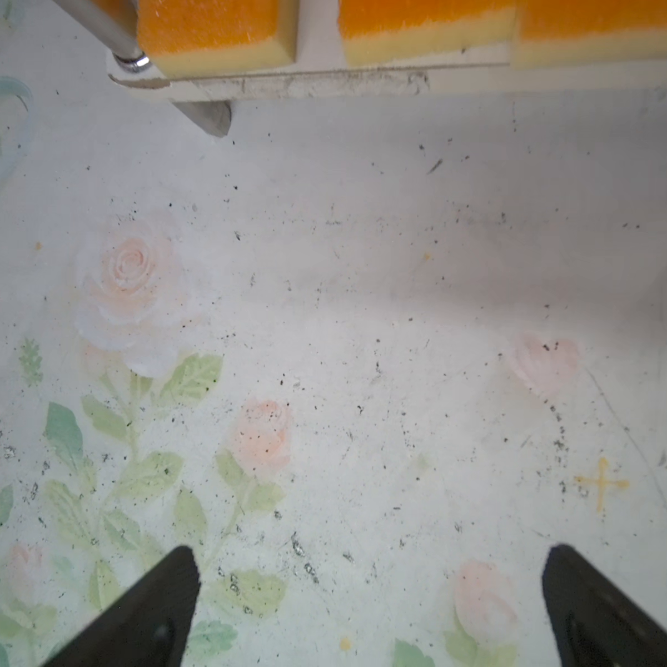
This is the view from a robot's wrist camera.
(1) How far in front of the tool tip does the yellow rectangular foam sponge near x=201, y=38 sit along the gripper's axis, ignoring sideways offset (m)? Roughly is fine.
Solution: The yellow rectangular foam sponge near x=201, y=38: 0.14 m.
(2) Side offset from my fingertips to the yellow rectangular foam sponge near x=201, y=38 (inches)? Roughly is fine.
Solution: About 3 in to the left, I think.
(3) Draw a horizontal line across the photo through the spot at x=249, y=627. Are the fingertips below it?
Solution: No.
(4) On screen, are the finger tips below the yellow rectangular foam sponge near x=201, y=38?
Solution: Yes.
